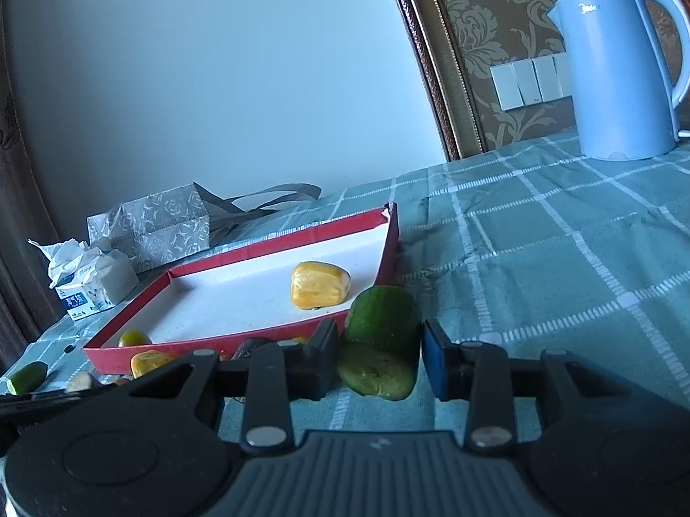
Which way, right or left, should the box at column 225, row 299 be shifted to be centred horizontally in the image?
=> Right.
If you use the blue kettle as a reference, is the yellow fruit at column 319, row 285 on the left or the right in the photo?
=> Left.
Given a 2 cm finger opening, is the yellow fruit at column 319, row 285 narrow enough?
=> No.
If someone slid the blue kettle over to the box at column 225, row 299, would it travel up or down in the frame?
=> Down.
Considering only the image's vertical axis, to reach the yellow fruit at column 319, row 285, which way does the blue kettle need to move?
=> Down.
